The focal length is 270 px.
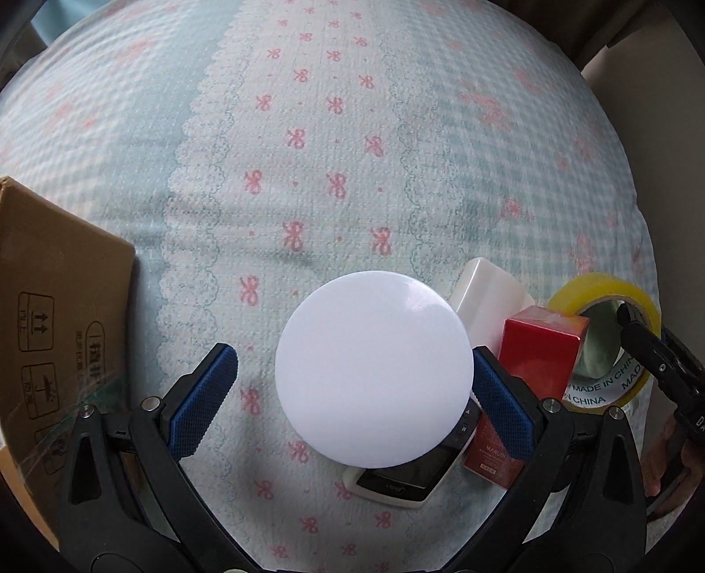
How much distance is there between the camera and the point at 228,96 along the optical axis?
14.6 cm

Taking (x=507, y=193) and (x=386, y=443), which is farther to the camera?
(x=507, y=193)

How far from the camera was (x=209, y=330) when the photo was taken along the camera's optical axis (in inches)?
5.02

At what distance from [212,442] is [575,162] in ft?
1.30

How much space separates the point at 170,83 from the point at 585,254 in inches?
15.16

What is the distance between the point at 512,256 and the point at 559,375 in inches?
3.64

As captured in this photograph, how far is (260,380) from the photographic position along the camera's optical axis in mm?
129

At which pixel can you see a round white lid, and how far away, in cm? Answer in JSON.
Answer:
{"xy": [373, 369], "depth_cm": 8.2}

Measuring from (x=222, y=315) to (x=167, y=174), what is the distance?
9.5cm

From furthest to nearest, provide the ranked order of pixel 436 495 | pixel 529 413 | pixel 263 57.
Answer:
pixel 263 57 → pixel 436 495 → pixel 529 413

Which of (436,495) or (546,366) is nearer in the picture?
(546,366)

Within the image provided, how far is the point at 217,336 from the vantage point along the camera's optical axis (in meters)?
0.13

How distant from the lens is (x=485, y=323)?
0.447ft

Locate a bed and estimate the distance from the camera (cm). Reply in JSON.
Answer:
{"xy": [334, 146], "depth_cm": 15.2}

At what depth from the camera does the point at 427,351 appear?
0.08 metres

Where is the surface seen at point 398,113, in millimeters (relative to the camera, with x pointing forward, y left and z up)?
(164, -31, 109)

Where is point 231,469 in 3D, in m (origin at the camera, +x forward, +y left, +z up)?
(0.115, 0.071, -0.116)

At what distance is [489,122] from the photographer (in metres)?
0.18

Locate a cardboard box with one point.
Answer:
(57,318)

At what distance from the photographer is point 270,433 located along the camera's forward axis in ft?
0.41

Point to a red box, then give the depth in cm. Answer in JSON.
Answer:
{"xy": [540, 352], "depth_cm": 10.2}

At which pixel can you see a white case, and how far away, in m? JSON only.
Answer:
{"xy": [489, 290], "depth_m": 0.140}
